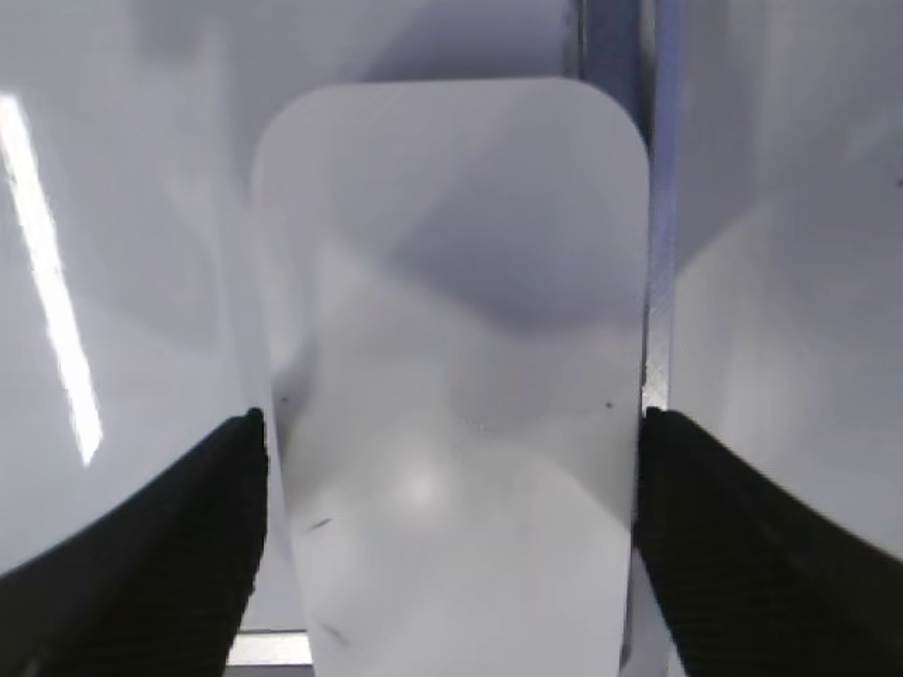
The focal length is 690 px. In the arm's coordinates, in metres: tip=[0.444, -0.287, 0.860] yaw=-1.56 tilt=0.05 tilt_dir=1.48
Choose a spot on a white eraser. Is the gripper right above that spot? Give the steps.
White eraser: pixel (452, 367)
Spot straight below the gripper: (448, 457)
Error right in the image ≈ 0.000 m
Error up in the image ≈ 0.018 m
Image right, in the arm's axes = (cos(yaw), sin(yaw)) = (cos(-1.56), sin(-1.56)) = (0.011, -1.000)
Image up, in the arm's axes = (-sin(yaw), cos(yaw)) = (1.000, 0.011)
Move = error right × image right + error up × image up = 0.000 × (0.011, -1.000) + 0.018 × (1.000, 0.011) = (0.018, 0.000) m
Goal = tip + move = (0.444, -0.287) + (0.018, 0.000) = (0.462, -0.287) m
Length of the move = √(0.018² + 0.000²) = 0.018 m
Lined up (within 0.02 m)? 0.018 < 0.02, so yes
